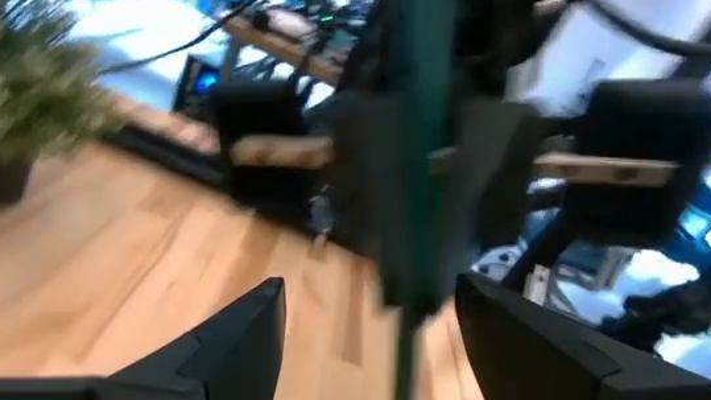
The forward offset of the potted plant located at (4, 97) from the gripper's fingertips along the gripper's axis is 9.2 inches.
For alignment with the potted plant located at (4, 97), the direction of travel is left.
